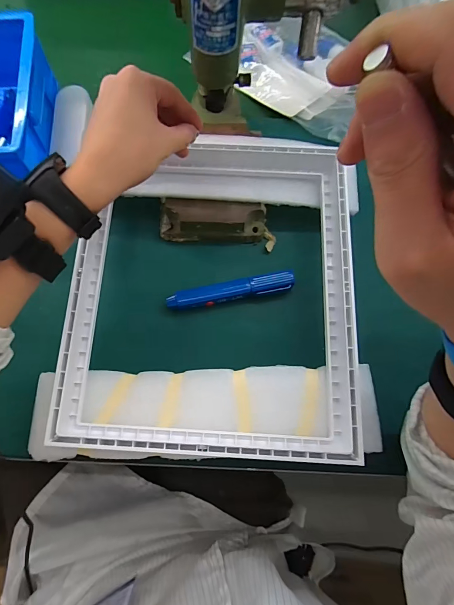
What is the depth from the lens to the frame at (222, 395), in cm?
34.1
